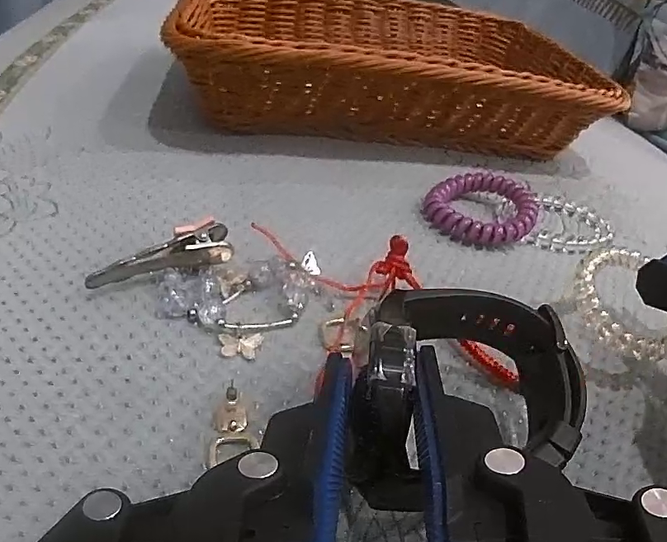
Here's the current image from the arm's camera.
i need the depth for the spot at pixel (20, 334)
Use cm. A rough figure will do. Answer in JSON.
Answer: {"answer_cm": 15}
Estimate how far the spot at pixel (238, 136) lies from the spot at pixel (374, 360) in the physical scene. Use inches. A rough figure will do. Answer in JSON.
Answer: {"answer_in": 8}
